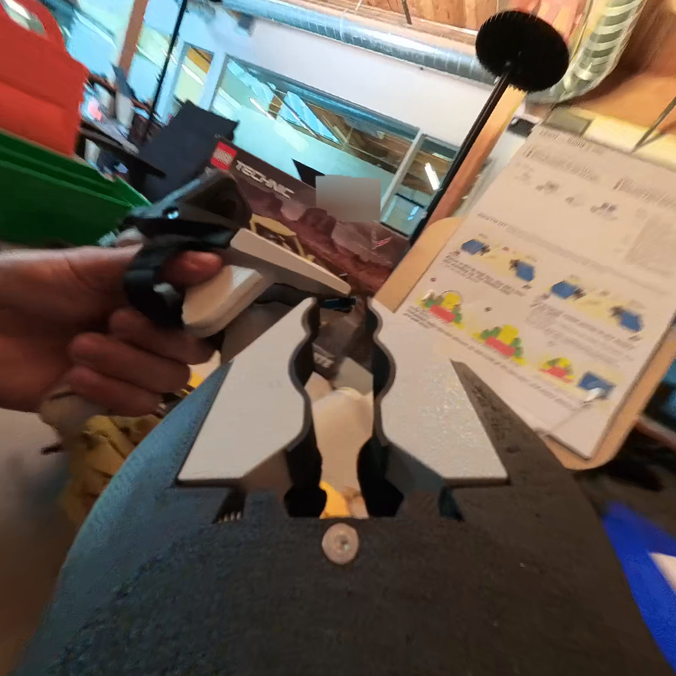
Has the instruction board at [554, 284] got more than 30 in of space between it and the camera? no
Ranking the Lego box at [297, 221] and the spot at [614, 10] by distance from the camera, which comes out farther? the spot at [614, 10]
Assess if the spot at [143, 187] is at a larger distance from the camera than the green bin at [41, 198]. yes
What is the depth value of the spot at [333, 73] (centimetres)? 401.4 cm
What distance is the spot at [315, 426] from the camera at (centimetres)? 33.9 cm
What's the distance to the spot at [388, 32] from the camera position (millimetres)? 2834 mm
